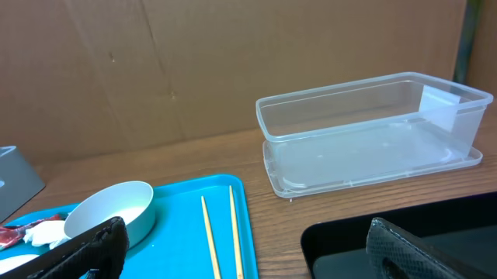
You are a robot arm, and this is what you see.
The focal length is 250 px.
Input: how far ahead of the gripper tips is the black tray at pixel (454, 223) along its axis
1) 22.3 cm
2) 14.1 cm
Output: 2
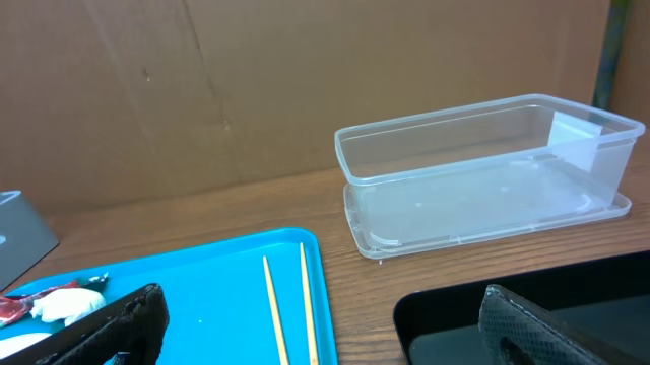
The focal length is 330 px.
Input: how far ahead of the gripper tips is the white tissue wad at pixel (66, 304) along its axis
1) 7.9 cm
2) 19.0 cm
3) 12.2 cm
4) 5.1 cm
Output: 2
